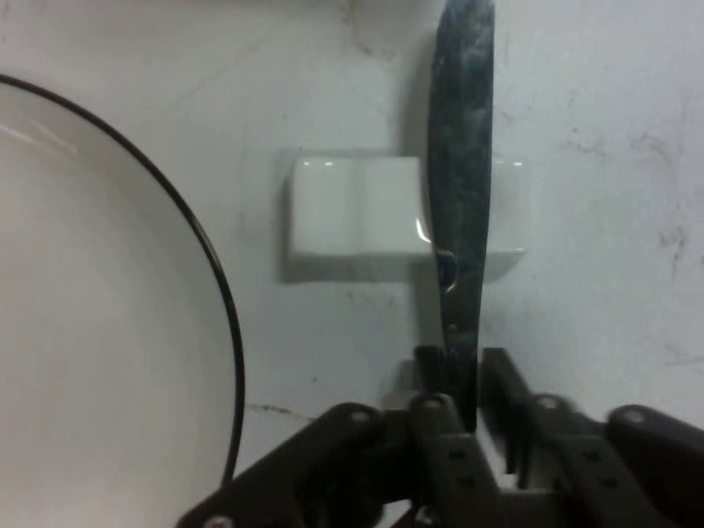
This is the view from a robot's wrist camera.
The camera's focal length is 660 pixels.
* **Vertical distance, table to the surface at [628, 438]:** 77mm
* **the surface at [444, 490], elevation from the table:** 101mm
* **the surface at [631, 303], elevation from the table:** 0mm
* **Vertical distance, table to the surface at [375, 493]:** 69mm
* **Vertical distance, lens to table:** 206mm
